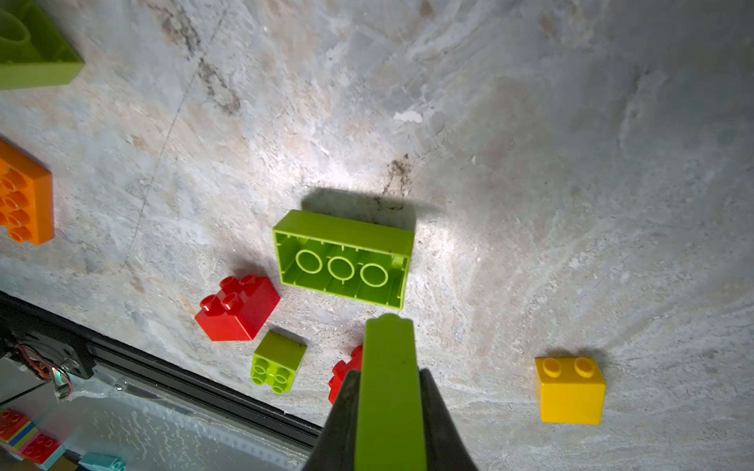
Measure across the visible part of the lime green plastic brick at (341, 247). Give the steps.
Real size ≈ 3.5 cm
Opposite edges: (333, 293), (347, 220)
Size in pixels = sqrt((347 - 333)^2 + (293 - 220)^2) = 74 px
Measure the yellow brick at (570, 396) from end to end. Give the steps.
Real size ≈ 4.1 cm
Opposite edges: (570, 358), (571, 423)
Size in pixels = sqrt((571 - 570)^2 + (423 - 358)^2) = 65 px
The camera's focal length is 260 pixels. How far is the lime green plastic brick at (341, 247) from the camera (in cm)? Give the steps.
Depth = focal length * real size / size in pixels = 260 * 3.5 / 74 = 12.3 cm
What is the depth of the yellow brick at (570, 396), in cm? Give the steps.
Depth = focal length * real size / size in pixels = 260 * 4.1 / 65 = 16.4 cm
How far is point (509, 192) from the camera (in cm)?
11.8
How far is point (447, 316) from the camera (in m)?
0.162
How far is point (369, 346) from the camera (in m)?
0.082
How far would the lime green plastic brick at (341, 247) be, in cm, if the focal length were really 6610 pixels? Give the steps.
Depth = focal length * real size / size in pixels = 6610 * 3.5 / 74 = 312.6 cm
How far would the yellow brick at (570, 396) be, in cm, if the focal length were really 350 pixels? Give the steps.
Depth = focal length * real size / size in pixels = 350 * 4.1 / 65 = 22.1 cm
